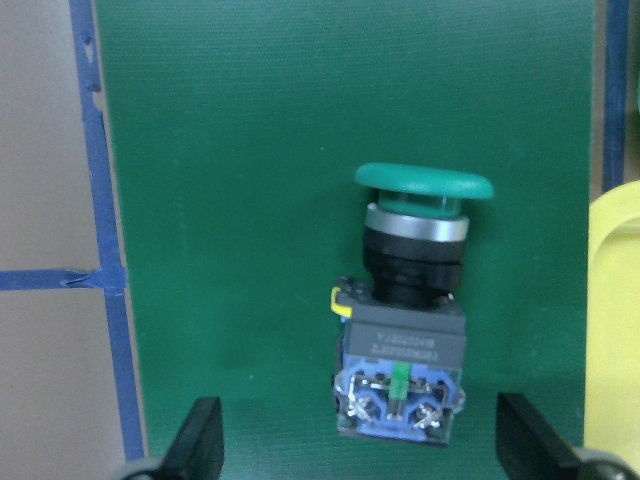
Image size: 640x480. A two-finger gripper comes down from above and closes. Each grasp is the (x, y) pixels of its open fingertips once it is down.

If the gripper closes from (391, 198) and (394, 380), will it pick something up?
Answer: No

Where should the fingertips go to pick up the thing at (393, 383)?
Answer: [[300, 276], [485, 307]]

